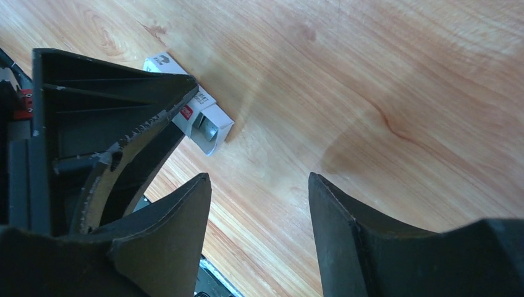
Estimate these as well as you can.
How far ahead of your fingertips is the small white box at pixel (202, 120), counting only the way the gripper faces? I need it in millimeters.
41 mm
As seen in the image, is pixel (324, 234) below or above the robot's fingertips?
below
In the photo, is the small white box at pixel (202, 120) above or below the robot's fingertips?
above
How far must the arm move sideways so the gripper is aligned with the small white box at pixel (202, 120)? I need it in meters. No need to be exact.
left: 0.03 m
